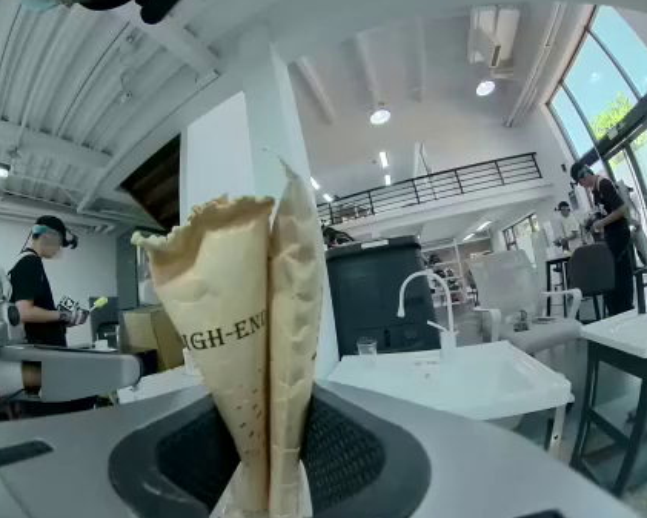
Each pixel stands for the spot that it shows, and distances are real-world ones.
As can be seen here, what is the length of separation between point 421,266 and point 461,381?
2.018ft

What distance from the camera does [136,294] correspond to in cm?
177.3

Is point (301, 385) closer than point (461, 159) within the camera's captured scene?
Yes

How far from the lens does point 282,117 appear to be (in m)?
1.034

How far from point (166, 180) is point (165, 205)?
0.328 m

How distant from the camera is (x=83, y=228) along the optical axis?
2555 mm

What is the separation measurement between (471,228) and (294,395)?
286.06 inches

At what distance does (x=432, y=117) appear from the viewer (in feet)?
17.779

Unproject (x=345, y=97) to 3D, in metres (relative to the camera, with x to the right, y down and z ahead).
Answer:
(0.654, -3.792, 4.972)

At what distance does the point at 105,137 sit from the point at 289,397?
9.708 feet

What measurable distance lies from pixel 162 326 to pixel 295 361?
1.701 m

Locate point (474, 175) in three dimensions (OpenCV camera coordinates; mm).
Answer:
(3734, -1980, 5289)

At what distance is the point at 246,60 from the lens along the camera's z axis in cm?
114.8

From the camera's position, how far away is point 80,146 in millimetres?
1488

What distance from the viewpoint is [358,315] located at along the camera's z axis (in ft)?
3.805

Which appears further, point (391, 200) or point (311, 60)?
point (391, 200)

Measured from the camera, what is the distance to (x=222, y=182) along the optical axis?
5.059ft

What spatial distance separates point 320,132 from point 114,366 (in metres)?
6.605

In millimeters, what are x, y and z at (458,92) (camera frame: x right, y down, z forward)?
(3593, -4090, 4998)

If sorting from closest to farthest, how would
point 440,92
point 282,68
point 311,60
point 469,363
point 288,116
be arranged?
point 469,363 → point 288,116 → point 282,68 → point 311,60 → point 440,92

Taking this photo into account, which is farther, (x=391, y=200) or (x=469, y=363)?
(x=391, y=200)

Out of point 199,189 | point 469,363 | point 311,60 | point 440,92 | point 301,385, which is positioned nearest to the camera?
point 301,385

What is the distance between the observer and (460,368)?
0.791m
